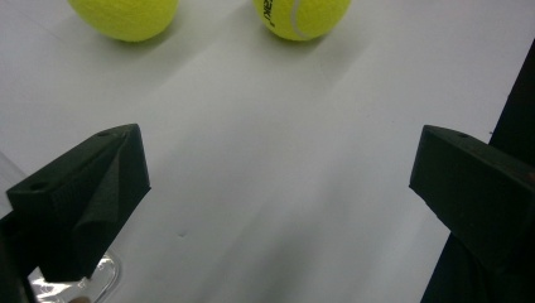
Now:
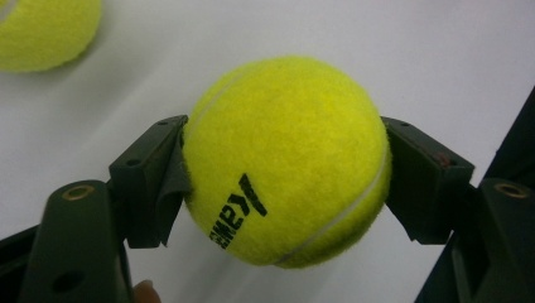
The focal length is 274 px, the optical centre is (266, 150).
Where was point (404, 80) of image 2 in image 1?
[404, 47]
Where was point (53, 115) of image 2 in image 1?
[134, 73]
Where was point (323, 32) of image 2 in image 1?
hidden
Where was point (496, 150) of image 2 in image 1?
[509, 95]
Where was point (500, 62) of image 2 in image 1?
[491, 33]
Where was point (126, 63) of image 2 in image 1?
[187, 43]
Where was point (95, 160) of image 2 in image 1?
[159, 100]
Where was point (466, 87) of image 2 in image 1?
[463, 51]
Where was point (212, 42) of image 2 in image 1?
[248, 29]
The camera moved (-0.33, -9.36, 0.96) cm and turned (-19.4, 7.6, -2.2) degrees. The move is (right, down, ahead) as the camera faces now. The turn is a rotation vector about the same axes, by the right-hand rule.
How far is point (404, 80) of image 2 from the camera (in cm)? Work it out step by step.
In image 1: (404, 47)
Lens distortion: small
With the camera's turn undone = (404, 47) rotated by (19.4, -7.6, 2.2) degrees = (390, -62)
Disparity in y = -62 - 80 = -142 px
Pixels from centre = -62 - 150 = -212 px
Depth = (focal length * move down - pixels from centre * move ahead) / disparity = (274 * (-9.36) - (-212) * 0.96) / (-142) = (-2564.64 - (-203.52)) / (-142) = -2361.12 / (-142) = 16.6 cm
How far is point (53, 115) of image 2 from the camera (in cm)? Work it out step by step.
In image 1: (134, 73)
Lens distortion: small
With the camera's turn undone = (134, 73) rotated by (19.4, -7.6, 2.2) degrees = (60, -64)
Disparity in y = -64 - 115 = -179 px
Pixels from centre = -64 - 150 = -214 px
Depth = (focal length * move down - pixels from centre * move ahead) / disparity = (274 * (-9.36) - (-214) * 0.96) / (-179) = (-2564.64 - (-205.44)) / (-179) = -2359.2 / (-179) = 13.2 cm
